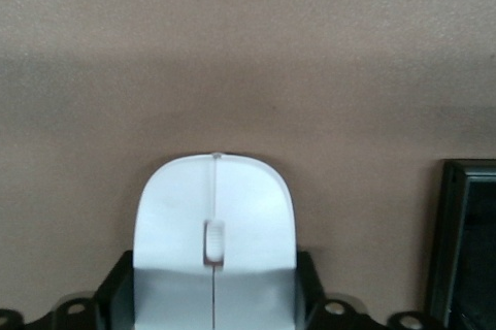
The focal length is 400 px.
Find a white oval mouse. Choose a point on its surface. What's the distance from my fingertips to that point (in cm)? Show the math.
Where the fingertips would meet: at (216, 285), depth: about 16.4 cm
White oval mouse: at (213, 245), depth: about 13.6 cm
Forward = object depth - fingertip depth = 13.6 - 16.4 = -2.8 cm
Right of the fingertips: about 0.1 cm
Down from the fingertips: about -2.4 cm
Total distance = sqrt(forward^2 + right^2 + down^2) = sqrt((-2.8)^2 + 0.1^2 + (-2.4)^2) = 3.7 cm
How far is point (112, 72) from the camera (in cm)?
14.1
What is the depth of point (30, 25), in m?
0.138
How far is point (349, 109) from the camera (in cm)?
14.3
